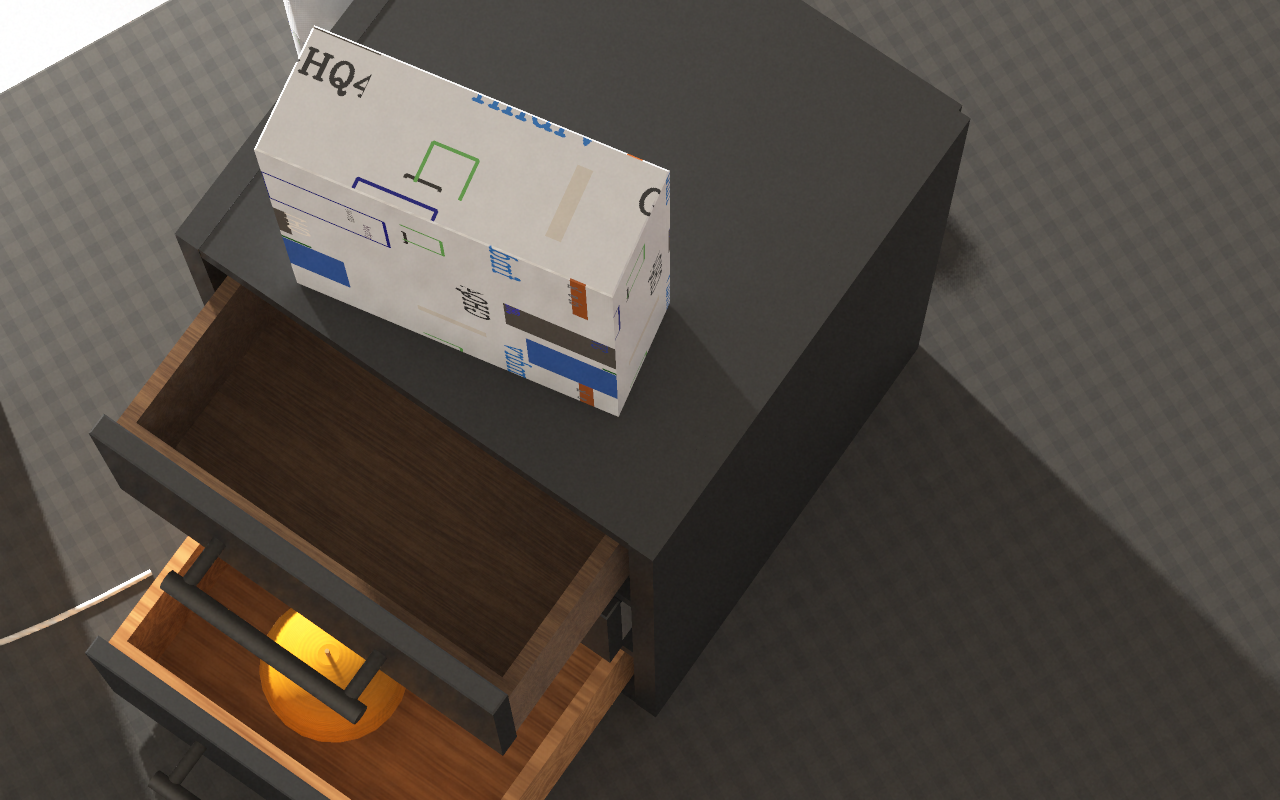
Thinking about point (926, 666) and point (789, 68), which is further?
point (926, 666)

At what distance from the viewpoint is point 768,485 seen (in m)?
2.042

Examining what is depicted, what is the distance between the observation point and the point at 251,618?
222.3 cm

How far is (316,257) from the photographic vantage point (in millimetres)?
1800

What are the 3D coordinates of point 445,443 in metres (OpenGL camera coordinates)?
(-0.099, -0.022, -1.975)

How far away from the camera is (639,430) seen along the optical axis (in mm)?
1842

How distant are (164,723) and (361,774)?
115 millimetres

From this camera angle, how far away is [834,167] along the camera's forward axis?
1875 mm

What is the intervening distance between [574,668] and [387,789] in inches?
4.97

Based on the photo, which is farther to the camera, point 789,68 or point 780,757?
point 780,757

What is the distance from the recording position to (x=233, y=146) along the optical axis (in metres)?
2.315

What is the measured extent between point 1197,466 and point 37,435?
2.218ft

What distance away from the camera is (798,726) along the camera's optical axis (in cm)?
222.2

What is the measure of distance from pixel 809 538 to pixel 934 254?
0.241 m

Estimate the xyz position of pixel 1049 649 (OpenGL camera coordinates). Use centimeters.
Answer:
(23.5, -14.3, -223.3)

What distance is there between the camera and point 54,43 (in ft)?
10.828

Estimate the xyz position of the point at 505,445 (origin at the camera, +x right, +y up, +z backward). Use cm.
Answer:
(-6.4, -2.2, -184.1)

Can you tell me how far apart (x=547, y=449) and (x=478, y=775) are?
1.339 ft

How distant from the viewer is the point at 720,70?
1.889 meters

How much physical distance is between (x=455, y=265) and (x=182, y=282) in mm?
614
